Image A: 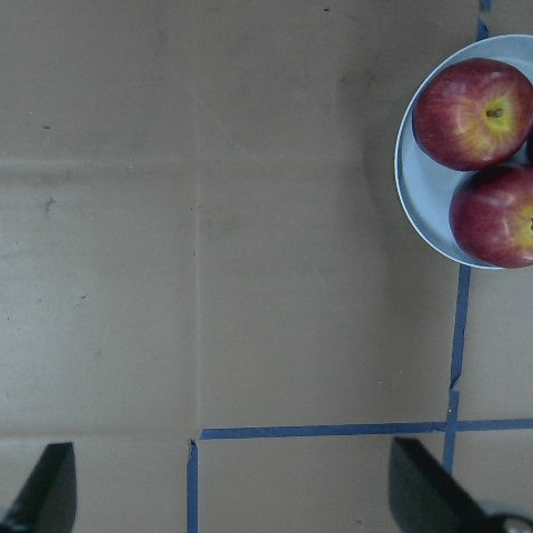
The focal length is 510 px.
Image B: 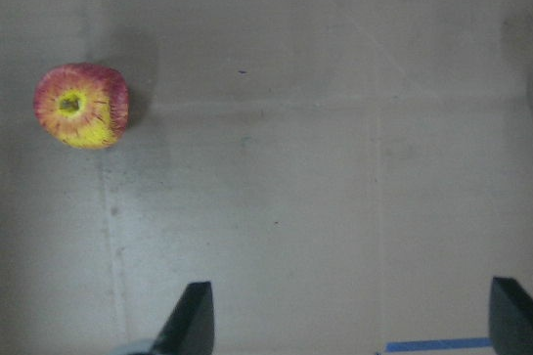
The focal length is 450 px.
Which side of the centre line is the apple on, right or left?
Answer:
left
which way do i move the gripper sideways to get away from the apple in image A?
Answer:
left
